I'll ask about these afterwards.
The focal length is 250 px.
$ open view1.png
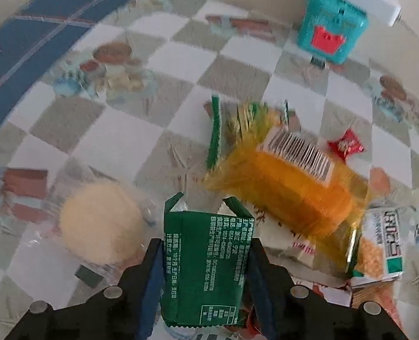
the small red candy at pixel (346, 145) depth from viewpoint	214 mm
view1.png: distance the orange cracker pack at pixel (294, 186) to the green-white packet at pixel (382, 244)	105 mm
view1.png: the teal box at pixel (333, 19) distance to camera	238 mm
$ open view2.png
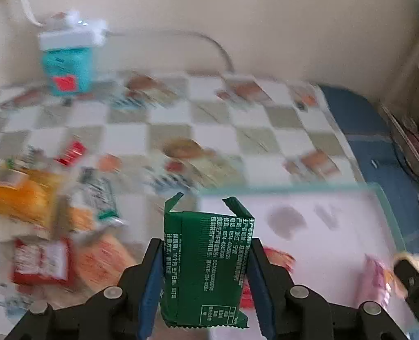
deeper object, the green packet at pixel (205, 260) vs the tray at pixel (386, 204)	the tray
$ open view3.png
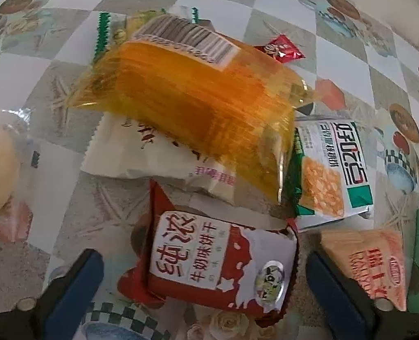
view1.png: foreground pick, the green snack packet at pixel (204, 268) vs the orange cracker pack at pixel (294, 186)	the green snack packet
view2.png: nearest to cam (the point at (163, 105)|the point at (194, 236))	the point at (194, 236)
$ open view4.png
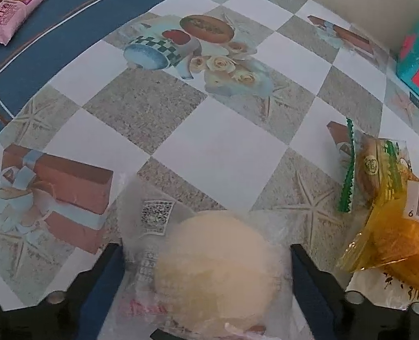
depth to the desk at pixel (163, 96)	171 mm
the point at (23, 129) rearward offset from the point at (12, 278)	41 mm
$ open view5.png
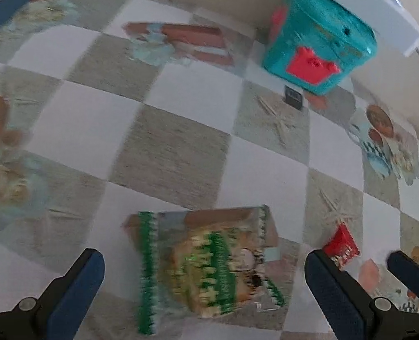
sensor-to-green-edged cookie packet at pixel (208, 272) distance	118 mm
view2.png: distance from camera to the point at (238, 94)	449 mm
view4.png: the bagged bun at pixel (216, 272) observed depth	93 mm
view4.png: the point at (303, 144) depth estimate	169 mm
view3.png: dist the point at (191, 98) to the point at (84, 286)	85 mm
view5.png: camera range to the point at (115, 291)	121 mm
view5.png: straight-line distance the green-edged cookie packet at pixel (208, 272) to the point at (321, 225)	102 mm
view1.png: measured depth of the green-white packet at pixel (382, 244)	163 mm
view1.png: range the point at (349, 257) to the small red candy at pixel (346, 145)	115 mm
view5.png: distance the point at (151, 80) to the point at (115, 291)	148 mm
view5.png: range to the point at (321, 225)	174 mm
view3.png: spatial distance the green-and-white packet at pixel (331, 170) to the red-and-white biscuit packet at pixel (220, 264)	81 mm
